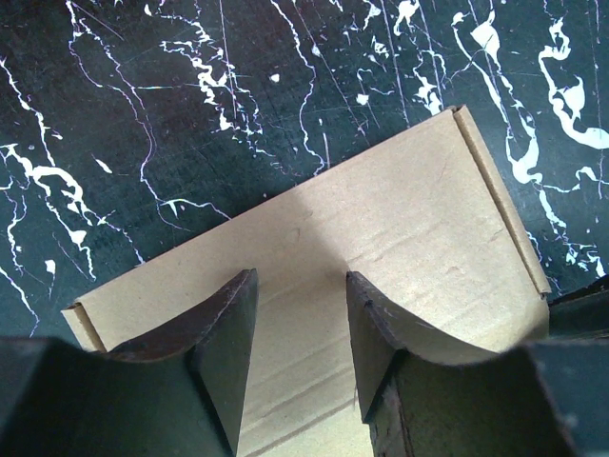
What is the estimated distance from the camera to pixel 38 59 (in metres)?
0.190

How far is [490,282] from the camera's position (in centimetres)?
15.7

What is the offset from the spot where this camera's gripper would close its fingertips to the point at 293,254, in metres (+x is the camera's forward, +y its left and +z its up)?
(0.001, 0.003, 0.010)

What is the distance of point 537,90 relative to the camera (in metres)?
0.210

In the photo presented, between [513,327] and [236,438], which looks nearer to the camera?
[236,438]

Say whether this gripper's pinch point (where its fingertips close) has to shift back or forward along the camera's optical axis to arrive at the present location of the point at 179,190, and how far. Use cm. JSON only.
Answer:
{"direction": "forward", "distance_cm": 4.7}

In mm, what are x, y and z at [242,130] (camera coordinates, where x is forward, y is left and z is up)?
(199, 34, 54)

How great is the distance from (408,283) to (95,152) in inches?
6.70

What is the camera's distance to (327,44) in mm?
201

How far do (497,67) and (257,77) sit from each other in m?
0.135

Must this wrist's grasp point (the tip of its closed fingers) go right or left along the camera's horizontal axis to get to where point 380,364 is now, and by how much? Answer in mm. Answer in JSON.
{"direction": "right", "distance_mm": 19}

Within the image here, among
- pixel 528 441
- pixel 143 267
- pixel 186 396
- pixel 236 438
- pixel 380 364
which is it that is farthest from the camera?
pixel 143 267

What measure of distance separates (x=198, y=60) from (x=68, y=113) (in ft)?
0.240

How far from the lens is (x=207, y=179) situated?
19.8 cm

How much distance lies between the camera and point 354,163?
152 millimetres

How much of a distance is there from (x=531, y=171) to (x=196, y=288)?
19.3 cm

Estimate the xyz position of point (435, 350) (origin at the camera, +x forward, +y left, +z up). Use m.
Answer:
(0.071, -0.025, -0.023)

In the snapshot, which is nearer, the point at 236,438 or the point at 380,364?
the point at 380,364

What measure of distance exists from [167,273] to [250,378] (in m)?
0.054

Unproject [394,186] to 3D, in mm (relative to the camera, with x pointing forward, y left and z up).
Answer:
(153, -36, 19)

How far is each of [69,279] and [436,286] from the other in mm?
183

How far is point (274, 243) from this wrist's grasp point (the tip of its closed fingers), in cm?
1.8

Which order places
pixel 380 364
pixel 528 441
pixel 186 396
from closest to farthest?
pixel 528 441 → pixel 186 396 → pixel 380 364

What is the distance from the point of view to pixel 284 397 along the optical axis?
0.151 m

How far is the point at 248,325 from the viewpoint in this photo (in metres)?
0.127

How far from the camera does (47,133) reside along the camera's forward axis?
0.191m

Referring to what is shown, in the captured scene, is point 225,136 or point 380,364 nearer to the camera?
point 380,364
